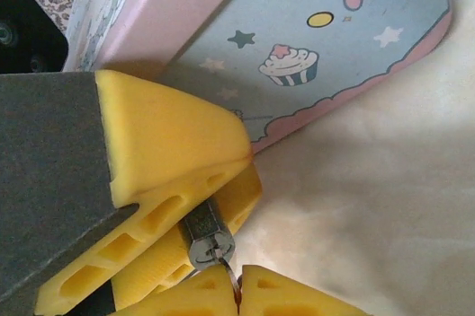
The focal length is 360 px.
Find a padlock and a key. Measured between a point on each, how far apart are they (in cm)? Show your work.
Padlock: pixel (208, 236), depth ~ 9.6 cm
Key: pixel (234, 283), depth ~ 8.0 cm
Offset across the image ~ 1.0 cm
Depth offset = 9.6 - 8.0 = 1.6 cm
Total distance = sqrt(offset across the image**2 + depth offset**2) = sqrt(1.0**2 + 1.6**2) = 1.9 cm
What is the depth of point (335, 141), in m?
0.123
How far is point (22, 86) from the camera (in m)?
0.086
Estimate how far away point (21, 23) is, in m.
0.132
